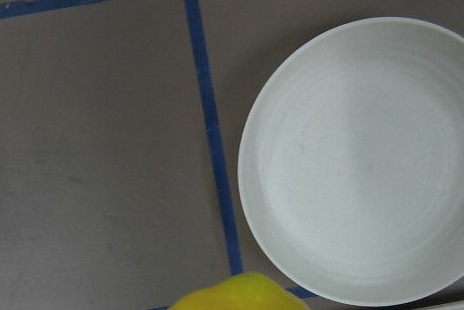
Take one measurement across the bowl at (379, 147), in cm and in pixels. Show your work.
Real size ≈ 20.0 cm
Edge pixels: (377, 18), (377, 305)
Apparent size = 305 − 18 = 287 px
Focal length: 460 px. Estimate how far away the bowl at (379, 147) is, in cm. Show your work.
Depth = focal length × real size / apparent size = 460 × 20.0 / 287 = 32.1 cm
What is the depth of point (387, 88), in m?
0.33
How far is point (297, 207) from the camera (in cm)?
34.6
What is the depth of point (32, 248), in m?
0.36
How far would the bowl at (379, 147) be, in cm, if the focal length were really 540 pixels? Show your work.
Depth = focal length × real size / apparent size = 540 × 20.0 / 287 = 37.6 cm
